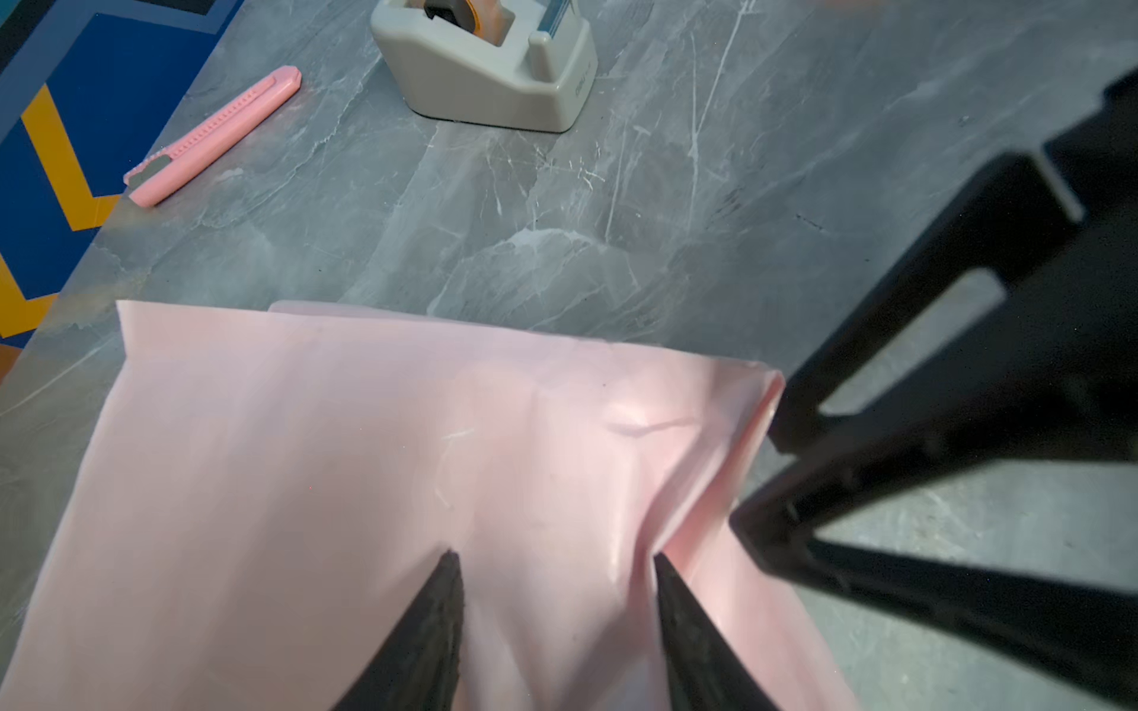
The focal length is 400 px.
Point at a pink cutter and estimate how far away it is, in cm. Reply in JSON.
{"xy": [184, 159], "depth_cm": 27.9}
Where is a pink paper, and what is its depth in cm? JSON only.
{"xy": [314, 445], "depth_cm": 11.2}
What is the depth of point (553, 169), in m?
0.220
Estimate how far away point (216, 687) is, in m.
0.096
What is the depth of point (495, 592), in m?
0.091
